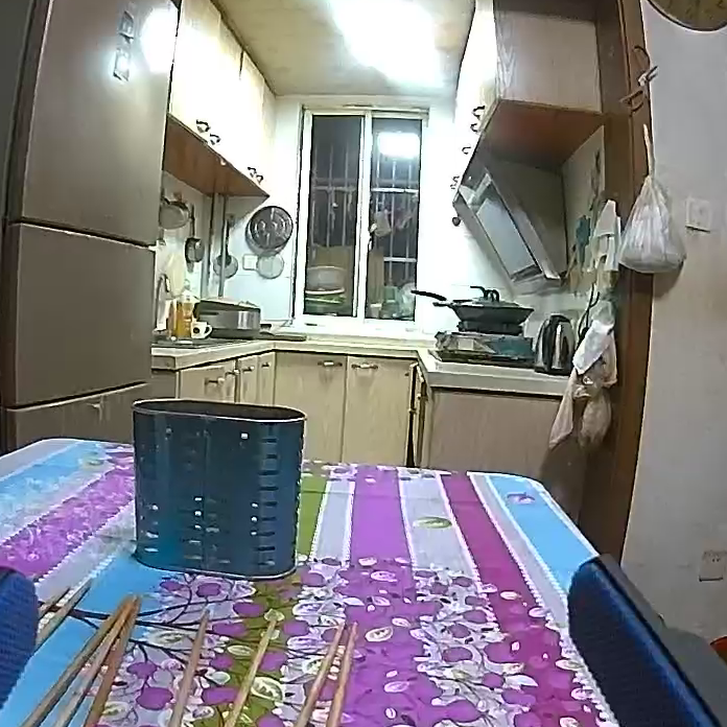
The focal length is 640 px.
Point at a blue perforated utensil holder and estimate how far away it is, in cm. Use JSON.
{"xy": [216, 473], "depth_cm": 52.1}
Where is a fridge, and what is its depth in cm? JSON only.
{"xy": [25, 86], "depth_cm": 103.7}
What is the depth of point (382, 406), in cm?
338.3
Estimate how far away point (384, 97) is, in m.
3.65
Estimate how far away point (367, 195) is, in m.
3.85
